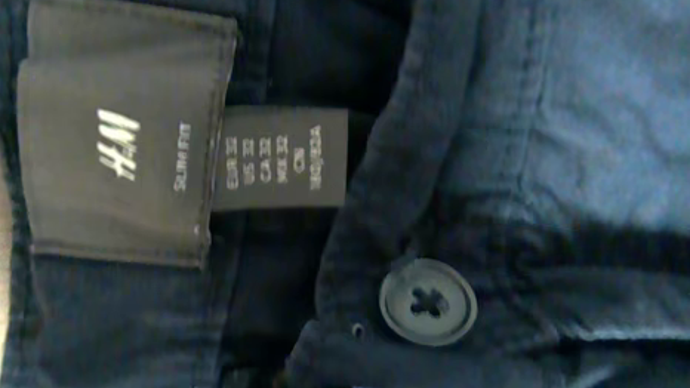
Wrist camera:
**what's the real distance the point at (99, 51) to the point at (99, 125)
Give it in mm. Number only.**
12

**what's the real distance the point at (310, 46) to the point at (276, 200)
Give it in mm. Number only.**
30

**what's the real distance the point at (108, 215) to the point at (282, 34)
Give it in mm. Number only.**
45

